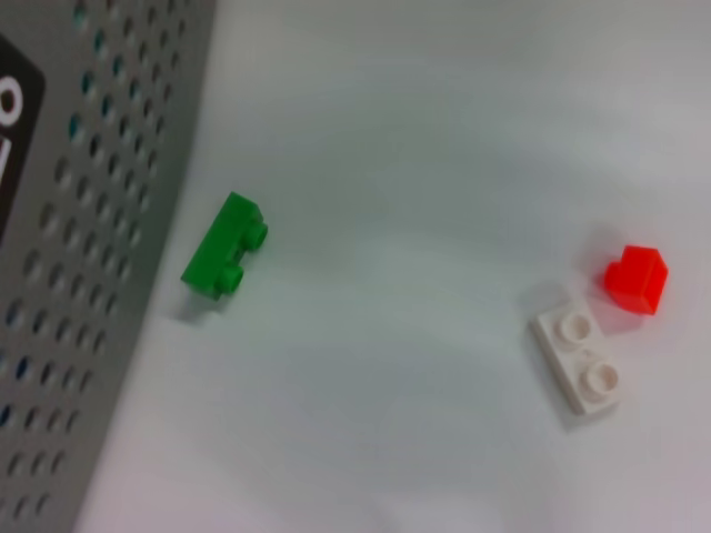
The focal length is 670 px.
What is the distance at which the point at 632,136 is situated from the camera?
0.226 metres

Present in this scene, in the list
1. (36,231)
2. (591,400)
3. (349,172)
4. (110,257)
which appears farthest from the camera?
(349,172)

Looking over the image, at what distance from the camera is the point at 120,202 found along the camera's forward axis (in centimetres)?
17.1

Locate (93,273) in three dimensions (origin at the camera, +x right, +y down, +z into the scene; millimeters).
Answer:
(-61, 1, 164)

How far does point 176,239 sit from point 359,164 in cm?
6.5

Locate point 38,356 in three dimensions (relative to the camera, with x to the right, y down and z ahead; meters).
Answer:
(-0.066, 0.018, 0.147)

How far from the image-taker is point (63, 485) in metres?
0.174

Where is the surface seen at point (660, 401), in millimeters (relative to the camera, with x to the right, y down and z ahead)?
(94, 39, 205)

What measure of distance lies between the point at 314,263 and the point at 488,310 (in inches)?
2.25

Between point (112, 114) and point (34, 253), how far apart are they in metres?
0.041

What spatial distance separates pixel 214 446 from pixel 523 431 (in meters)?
0.093

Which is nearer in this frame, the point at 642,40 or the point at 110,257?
the point at 110,257

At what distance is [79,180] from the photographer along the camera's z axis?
0.150 metres

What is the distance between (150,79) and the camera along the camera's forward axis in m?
0.178

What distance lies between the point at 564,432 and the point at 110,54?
161 mm

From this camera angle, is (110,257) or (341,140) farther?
(341,140)

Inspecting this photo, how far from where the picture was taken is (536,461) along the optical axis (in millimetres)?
202

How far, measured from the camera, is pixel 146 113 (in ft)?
0.596

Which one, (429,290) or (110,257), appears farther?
(429,290)

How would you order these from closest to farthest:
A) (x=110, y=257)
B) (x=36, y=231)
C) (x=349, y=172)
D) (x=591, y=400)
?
1. (x=36, y=231)
2. (x=110, y=257)
3. (x=591, y=400)
4. (x=349, y=172)

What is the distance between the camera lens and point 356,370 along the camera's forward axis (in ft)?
0.690

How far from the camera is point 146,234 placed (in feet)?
0.629

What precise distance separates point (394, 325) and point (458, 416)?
34 mm
